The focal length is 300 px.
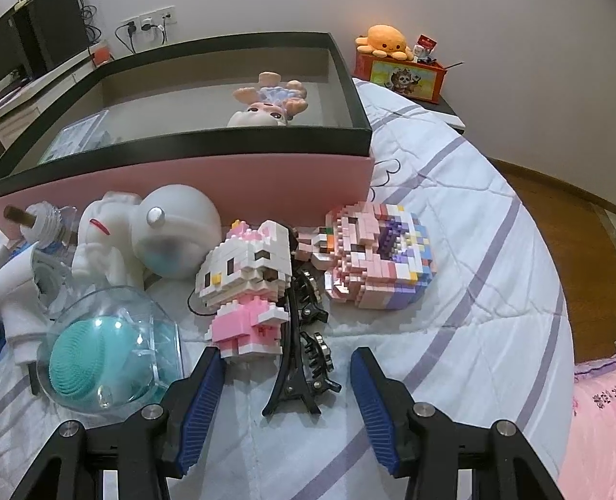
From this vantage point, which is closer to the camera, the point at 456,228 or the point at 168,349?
the point at 168,349

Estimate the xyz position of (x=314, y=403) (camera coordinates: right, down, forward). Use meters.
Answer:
(0.003, 0.057, 0.099)

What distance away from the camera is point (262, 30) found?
95.4 centimetres

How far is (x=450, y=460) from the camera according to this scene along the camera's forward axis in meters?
0.051

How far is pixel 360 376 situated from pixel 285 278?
0.045m

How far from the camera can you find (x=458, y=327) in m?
0.123

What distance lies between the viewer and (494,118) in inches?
47.35

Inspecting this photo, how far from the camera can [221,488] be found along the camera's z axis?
80mm

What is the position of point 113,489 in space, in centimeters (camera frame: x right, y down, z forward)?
(-7.9, 9.6, 7.1)

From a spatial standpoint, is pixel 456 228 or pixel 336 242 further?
pixel 456 228

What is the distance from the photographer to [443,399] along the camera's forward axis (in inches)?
4.03

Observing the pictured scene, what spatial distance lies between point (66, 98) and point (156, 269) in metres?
0.266

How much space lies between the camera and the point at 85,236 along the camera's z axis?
0.335ft

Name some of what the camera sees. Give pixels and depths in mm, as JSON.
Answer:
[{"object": "pink box", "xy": [194, 181], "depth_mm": 130}, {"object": "black hair clip", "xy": [298, 359], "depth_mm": 106}]

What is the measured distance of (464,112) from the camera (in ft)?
3.977

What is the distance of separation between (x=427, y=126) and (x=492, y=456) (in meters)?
0.251

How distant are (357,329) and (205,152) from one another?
0.101 metres

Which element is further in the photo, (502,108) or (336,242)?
(502,108)
